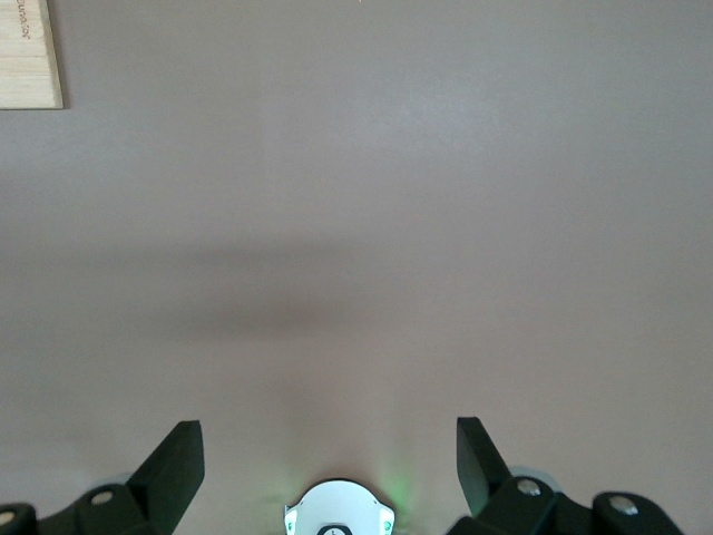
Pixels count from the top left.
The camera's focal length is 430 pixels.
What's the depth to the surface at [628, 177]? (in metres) 0.606
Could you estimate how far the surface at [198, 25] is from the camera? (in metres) 0.570
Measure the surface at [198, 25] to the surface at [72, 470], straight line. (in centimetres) 73.7
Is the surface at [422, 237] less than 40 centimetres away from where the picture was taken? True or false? false
